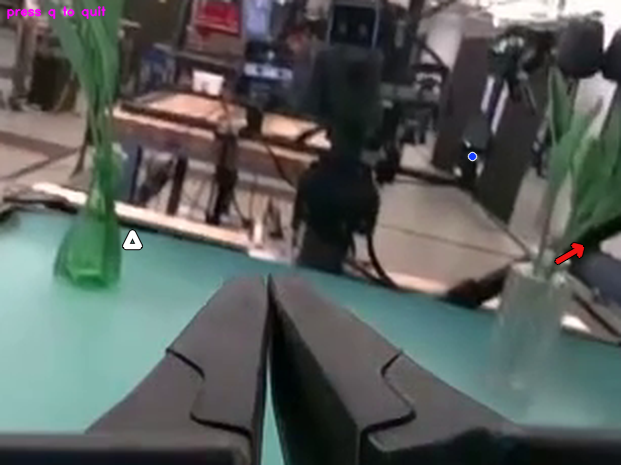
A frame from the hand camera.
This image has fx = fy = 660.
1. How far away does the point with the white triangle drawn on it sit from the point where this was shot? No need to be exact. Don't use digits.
seventy-five centimetres
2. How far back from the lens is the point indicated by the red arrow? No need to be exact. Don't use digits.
sixty-five centimetres
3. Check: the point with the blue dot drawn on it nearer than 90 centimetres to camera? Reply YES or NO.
NO
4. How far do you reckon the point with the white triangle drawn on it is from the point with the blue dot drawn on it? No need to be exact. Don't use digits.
one hundred thirty-seven centimetres
